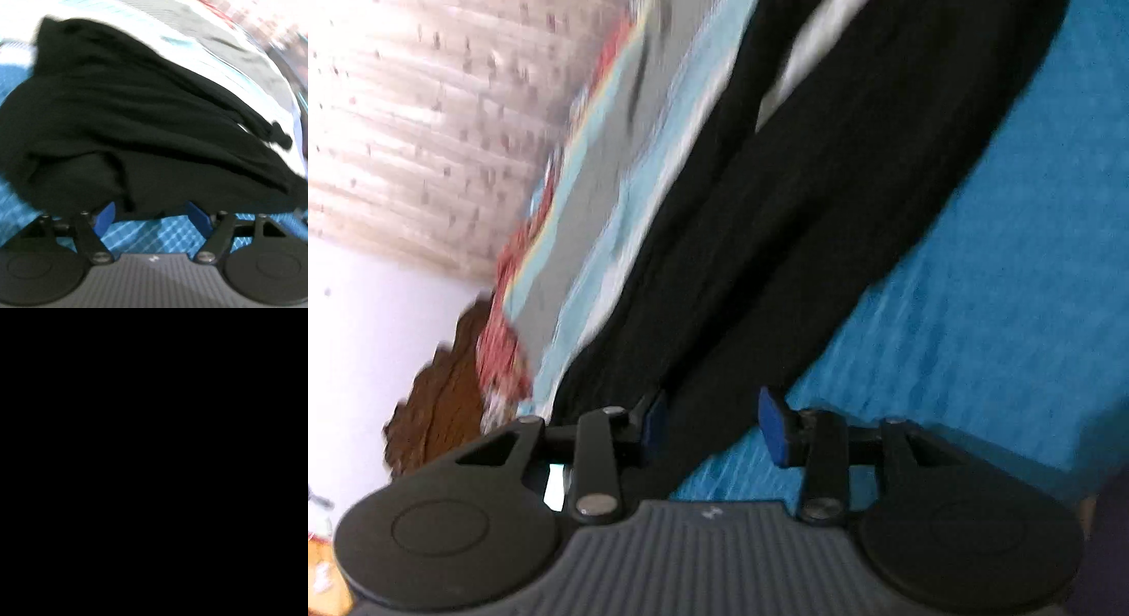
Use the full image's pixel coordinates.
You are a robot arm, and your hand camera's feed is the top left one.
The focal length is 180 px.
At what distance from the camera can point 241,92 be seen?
49.5 cm

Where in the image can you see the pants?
(125, 122)

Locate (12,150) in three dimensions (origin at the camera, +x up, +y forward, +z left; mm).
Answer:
(5, 127, 132)

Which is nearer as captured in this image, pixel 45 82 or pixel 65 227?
pixel 65 227

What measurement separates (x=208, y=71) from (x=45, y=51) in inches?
15.92

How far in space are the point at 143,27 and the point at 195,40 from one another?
0.179 meters

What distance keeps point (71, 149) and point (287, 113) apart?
863 millimetres

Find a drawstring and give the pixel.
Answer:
[280, 136]

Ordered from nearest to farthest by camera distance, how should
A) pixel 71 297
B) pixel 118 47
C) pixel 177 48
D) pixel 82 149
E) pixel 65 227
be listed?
pixel 71 297
pixel 65 227
pixel 82 149
pixel 118 47
pixel 177 48

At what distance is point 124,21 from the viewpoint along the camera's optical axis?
37.9cm

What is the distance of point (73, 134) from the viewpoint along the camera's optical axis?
16.5cm

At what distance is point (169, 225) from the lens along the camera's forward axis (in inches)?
7.06

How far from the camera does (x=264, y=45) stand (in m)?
1.009

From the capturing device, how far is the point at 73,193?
14.2cm

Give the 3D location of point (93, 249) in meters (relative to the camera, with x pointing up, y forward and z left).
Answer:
(-0.039, 0.062, 0.025)

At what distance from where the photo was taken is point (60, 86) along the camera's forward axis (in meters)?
0.183

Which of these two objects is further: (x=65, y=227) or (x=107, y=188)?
(x=107, y=188)

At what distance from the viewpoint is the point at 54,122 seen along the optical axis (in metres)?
0.161

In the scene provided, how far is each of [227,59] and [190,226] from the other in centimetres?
57.6
